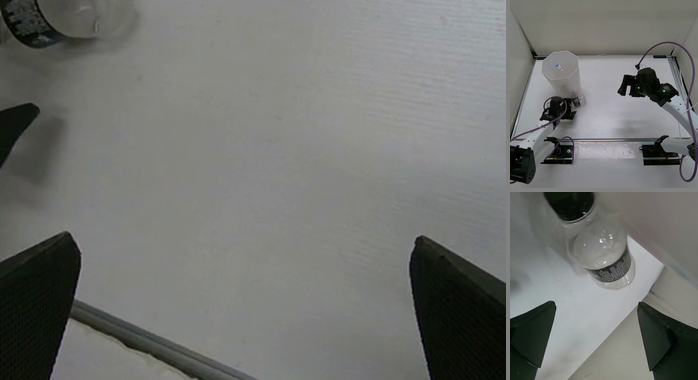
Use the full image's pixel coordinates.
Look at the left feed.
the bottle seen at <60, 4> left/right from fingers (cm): left 15
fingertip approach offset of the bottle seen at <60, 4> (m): 0.28
